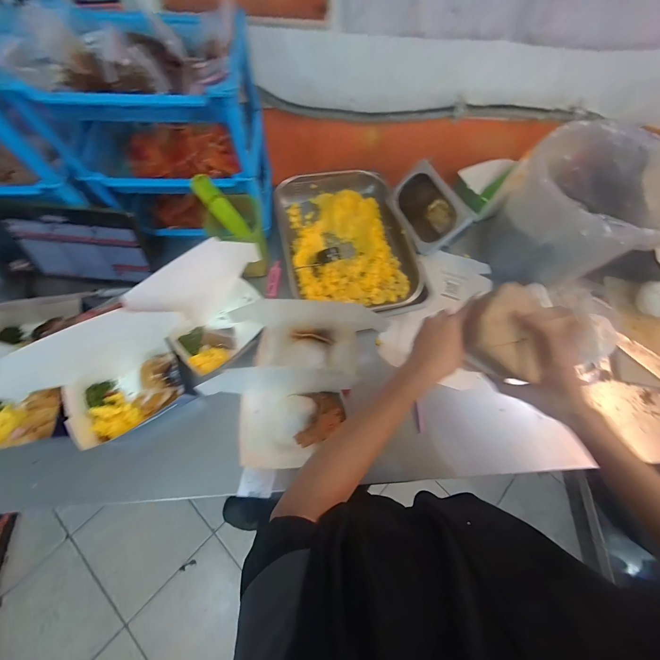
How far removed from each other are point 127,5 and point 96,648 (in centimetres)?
185.7

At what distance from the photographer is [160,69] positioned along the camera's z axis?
16.93 inches

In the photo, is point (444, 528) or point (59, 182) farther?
point (59, 182)

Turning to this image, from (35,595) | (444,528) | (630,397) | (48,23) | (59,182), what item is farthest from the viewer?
(35,595)

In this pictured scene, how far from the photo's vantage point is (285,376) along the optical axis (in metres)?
0.53

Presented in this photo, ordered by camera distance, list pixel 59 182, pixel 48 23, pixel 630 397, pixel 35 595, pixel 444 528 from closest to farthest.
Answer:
pixel 444 528 < pixel 48 23 < pixel 59 182 < pixel 630 397 < pixel 35 595

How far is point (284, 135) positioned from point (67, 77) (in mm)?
392

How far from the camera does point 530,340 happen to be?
0.36 metres

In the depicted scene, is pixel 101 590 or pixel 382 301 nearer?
pixel 382 301

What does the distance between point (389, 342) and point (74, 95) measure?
624 millimetres

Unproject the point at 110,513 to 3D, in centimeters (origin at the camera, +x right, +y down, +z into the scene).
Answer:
(-83.8, 70.1, 107.7)

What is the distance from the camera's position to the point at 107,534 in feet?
3.54

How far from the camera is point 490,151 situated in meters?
0.69

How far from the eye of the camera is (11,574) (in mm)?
1057

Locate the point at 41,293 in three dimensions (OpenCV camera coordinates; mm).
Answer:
(-627, -79, 613)

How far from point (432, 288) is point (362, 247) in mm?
189

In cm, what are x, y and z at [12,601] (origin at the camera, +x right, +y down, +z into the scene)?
(-115.9, 99.3, 103.0)

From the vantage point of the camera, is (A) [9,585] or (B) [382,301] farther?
(A) [9,585]

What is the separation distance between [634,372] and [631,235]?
324 millimetres

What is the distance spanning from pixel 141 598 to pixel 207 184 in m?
1.50

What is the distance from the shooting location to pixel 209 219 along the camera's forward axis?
529mm

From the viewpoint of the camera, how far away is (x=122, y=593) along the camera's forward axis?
1075 mm

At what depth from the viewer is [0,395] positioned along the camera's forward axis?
49.1cm
